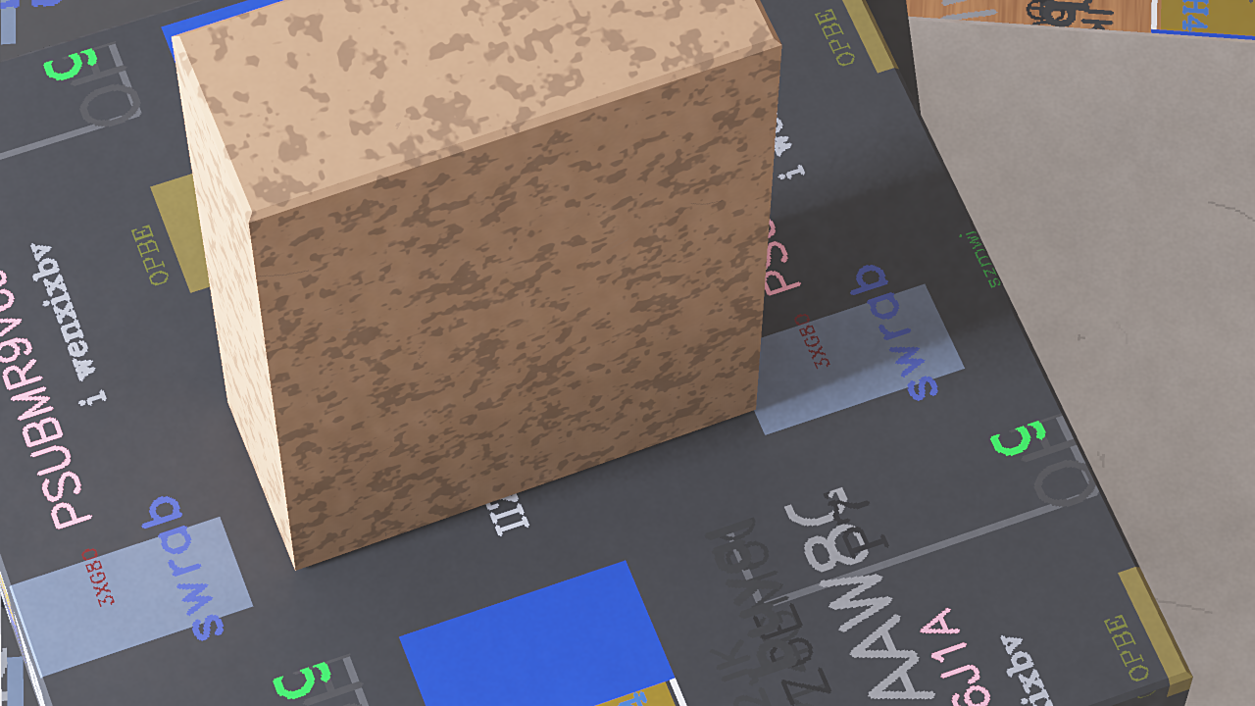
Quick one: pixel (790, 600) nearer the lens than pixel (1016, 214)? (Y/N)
Y.
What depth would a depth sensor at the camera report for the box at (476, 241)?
21.3 inches from the camera.
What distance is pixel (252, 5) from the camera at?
It's roughly 25.3 inches from the lens.
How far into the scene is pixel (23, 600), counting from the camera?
That's 23.5 inches.
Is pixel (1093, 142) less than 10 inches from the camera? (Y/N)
N.
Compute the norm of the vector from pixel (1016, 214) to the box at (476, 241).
Estimated: 7.2 inches.
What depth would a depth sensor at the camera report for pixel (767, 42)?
Looks like 20.8 inches.
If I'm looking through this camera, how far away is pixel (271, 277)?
Roughly 20.8 inches from the viewpoint.
